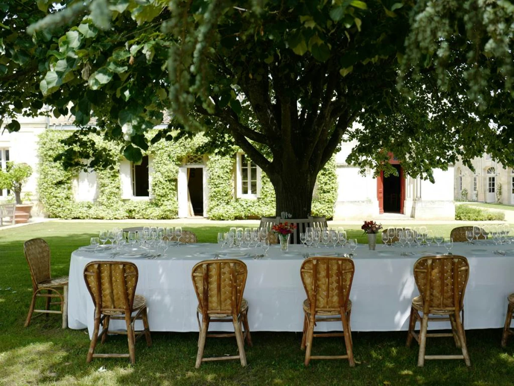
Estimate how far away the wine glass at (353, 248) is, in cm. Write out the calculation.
Edges: (353, 239), (351, 256)
Physical span ~ 21.6 cm
Apparent span = sqrt((353 - 351)**2 + (256 - 239)**2) = 17 px
Focal length ~ 450 px
Depth = focal length * physical span / apparent span = 450 * 21.6 / 17 = 571.8 cm
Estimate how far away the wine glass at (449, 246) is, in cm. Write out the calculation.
Edges: (450, 238), (451, 255)
Physical span ~ 20.5 cm
Apparent span = sqrt((451 - 450)**2 + (255 - 238)**2) = 17 px
Depth = focal length * physical span / apparent span = 450 * 20.5 / 17 = 542.6 cm
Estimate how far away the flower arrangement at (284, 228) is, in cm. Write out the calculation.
Edges: (271, 228), (294, 228)
Physical span ~ 28.6 cm
Apparent span = 294 - 271 = 23 px
Depth = focal length * physical span / apparent span = 450 * 28.6 / 23 = 559.6 cm
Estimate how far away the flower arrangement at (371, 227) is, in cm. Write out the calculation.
Edges: (361, 227), (382, 227)
Physical span ~ 26.7 cm
Apparent span = 382 - 361 = 21 px
Depth = focal length * physical span / apparent span = 450 * 26.7 / 21 = 572.1 cm
